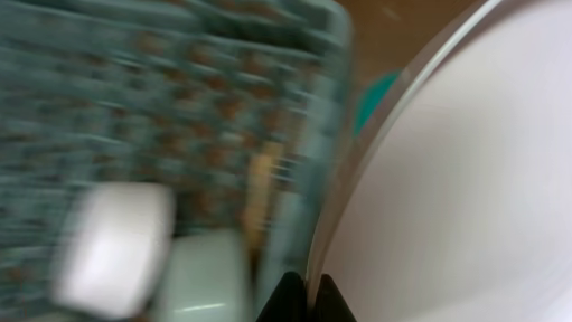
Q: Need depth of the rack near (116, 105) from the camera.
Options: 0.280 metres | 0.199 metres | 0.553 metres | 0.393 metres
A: 0.393 metres
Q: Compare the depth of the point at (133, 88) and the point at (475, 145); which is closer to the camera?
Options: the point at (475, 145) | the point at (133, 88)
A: the point at (475, 145)
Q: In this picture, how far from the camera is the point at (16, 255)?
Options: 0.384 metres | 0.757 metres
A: 0.384 metres
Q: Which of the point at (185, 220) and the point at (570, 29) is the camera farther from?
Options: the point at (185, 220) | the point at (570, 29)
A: the point at (185, 220)
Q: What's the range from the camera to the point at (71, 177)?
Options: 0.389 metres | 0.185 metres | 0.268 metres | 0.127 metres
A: 0.389 metres
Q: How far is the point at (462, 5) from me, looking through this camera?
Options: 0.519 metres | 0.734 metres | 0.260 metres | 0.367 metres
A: 0.367 metres
